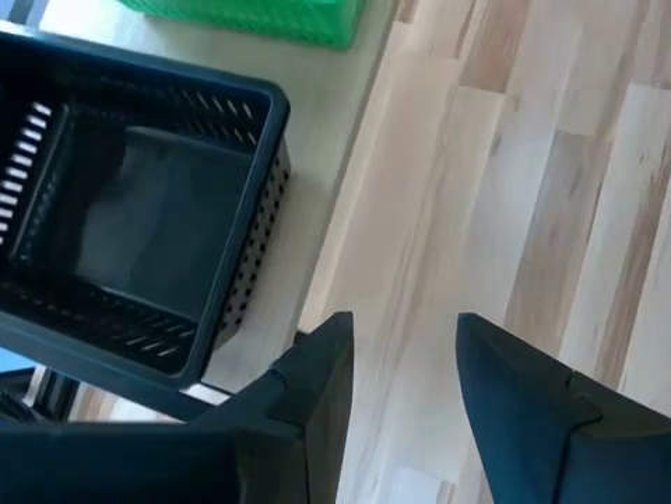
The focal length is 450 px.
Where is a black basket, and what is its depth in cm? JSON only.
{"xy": [106, 160], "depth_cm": 23.1}
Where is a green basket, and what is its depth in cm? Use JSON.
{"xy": [318, 21], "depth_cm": 19.8}
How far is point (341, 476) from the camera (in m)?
0.338
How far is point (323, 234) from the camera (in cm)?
22.1
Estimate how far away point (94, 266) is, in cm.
22.2
